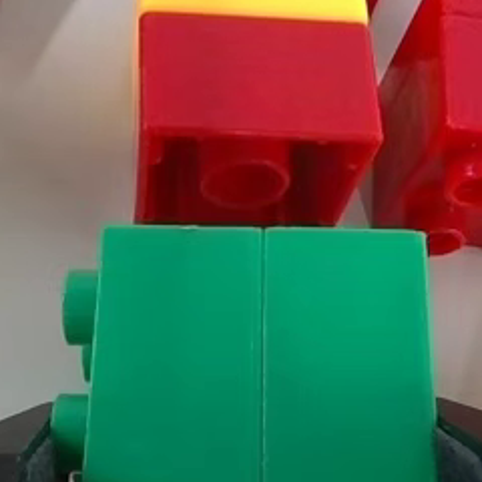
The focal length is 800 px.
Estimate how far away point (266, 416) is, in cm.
8.3
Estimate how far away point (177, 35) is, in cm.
10.2
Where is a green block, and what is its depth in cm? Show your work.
Location: (167, 318)
Edge pixels: (87, 375), (260, 377)
Apparent size = sqrt((260 - 87)**2 + (377 - 375)**2) = 173 px
True size ~ 1.8 cm
Distance from the camera = focal length * true size / apparent size = 800 * 1.8 / 173 = 8.3 cm
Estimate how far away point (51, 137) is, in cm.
13.3
